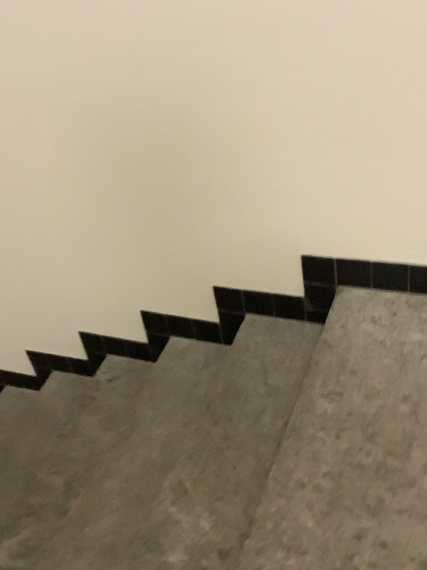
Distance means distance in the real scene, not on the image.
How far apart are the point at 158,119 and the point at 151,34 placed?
0.23 metres

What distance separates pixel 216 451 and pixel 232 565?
40cm

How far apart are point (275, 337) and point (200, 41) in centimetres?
86

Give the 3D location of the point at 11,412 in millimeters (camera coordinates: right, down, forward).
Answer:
(-838, 529, 2872)

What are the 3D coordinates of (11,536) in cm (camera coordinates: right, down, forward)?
(-61, 75, 208)

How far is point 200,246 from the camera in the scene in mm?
2116

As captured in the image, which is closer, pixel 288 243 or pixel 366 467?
pixel 366 467

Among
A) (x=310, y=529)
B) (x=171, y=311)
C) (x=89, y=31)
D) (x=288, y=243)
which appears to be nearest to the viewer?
(x=310, y=529)

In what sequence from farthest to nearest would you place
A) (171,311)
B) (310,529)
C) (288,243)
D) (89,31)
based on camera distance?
(171,311), (288,243), (89,31), (310,529)

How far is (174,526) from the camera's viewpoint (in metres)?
1.65

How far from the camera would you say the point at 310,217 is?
74.8 inches

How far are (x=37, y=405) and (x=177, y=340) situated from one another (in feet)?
2.50

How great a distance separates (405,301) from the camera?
74.5 inches

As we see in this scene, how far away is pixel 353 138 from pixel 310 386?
0.61 m

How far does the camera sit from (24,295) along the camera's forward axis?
2588 mm

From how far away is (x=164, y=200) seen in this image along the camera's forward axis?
2.05 meters

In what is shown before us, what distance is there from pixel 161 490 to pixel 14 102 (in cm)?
117

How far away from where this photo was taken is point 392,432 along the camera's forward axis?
1573 mm

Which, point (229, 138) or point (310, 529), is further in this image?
point (229, 138)

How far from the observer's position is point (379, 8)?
1.49 meters

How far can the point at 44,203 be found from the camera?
223cm

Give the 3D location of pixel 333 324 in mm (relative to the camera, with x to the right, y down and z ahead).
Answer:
(322, 106, 1872)
